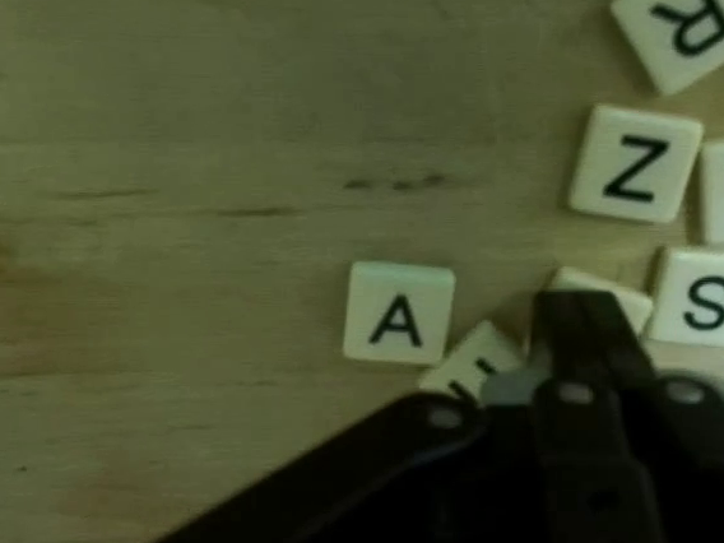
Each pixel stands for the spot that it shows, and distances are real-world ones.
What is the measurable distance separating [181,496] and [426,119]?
95mm

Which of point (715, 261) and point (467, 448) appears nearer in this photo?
point (467, 448)

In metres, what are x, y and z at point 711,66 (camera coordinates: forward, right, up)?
(0.149, 0.057, 0.033)

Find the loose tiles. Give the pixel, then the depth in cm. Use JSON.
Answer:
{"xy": [636, 162], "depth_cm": 15.7}

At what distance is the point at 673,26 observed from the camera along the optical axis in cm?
14.6

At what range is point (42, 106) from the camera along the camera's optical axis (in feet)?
0.517

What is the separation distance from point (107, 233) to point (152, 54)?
34 mm

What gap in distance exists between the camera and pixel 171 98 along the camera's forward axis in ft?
0.514

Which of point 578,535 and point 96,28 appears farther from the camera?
point 96,28

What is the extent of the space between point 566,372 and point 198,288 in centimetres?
7.2

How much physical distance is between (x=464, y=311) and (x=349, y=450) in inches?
2.64

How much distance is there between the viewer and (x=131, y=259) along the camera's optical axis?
6.71 inches

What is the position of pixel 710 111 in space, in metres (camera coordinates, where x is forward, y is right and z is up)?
(0.156, 0.059, 0.027)

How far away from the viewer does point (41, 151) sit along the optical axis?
0.528ft

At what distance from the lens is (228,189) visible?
6.46 inches

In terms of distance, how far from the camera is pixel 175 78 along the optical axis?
155 millimetres

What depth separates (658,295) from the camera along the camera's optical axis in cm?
16.9

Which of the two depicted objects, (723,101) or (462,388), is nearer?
(723,101)
